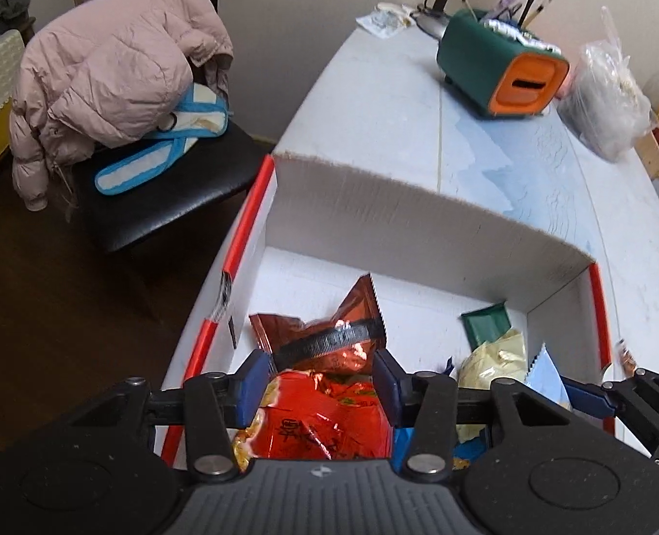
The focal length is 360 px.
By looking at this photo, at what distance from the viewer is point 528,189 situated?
445 mm

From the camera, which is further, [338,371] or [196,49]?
[196,49]

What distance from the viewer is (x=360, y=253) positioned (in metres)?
0.307

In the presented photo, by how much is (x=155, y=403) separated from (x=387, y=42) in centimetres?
70.7

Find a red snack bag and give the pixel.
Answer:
[324,423]

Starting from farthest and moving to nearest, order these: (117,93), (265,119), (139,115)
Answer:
(265,119), (139,115), (117,93)

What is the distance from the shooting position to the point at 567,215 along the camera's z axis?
17.33 inches

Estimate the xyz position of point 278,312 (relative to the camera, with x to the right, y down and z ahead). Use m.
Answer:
(-0.041, 0.036, 0.291)

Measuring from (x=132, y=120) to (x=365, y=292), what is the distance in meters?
0.634

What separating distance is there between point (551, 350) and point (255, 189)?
0.282 m

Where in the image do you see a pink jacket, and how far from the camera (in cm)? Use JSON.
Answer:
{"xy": [121, 74], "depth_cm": 55.8}

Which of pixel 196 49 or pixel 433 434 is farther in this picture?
pixel 196 49

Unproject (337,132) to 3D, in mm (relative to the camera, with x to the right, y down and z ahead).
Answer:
(10, -164, 419)

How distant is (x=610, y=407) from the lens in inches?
6.10

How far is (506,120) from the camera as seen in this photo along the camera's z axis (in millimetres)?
532

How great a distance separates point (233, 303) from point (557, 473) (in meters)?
0.181

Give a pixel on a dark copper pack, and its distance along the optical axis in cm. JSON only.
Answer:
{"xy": [339, 331], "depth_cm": 23.2}

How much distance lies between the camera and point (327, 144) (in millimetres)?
403

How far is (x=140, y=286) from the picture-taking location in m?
0.839

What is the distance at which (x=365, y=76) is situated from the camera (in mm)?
504
